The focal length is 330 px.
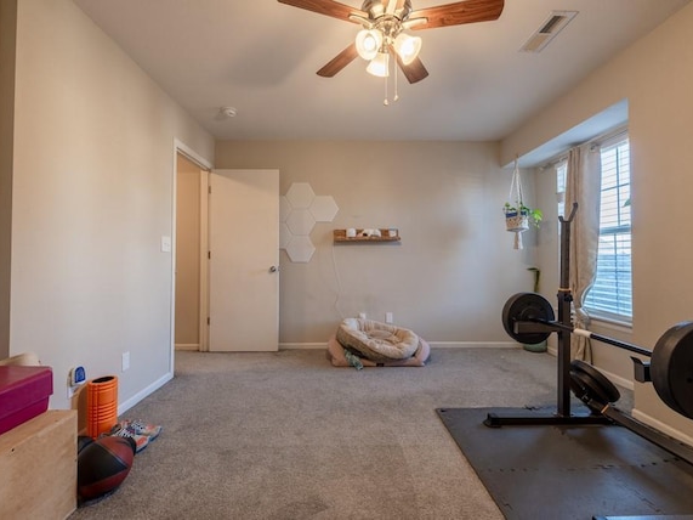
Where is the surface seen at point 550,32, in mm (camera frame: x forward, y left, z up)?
(2085, -1293, 1443)

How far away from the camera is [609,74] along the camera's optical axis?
239 cm

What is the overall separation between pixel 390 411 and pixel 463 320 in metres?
2.07

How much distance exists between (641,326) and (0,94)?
379cm

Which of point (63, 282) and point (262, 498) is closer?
point (262, 498)

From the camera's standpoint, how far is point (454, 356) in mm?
3598

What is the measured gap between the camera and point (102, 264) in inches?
81.2

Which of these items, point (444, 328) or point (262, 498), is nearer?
point (262, 498)

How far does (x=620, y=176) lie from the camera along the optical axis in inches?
112

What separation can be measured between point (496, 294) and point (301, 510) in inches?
134

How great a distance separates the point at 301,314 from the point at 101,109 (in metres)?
2.68

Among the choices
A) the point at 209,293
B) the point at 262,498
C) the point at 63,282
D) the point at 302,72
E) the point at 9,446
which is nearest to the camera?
the point at 9,446

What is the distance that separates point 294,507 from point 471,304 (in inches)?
126

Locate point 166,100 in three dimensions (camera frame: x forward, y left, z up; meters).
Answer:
(2.84, 1.56, 1.39)

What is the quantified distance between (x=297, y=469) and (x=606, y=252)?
3.15m

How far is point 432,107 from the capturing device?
3.13 m

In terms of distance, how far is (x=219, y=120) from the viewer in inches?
134

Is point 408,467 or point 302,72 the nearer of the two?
point 408,467

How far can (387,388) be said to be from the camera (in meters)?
2.72

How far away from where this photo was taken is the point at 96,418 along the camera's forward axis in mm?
1847

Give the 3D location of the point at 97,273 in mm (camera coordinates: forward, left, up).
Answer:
(2023, 1542, -86)

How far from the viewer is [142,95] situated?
8.20 feet

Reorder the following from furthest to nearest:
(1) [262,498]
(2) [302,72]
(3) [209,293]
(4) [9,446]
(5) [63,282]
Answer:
1. (3) [209,293]
2. (2) [302,72]
3. (5) [63,282]
4. (1) [262,498]
5. (4) [9,446]
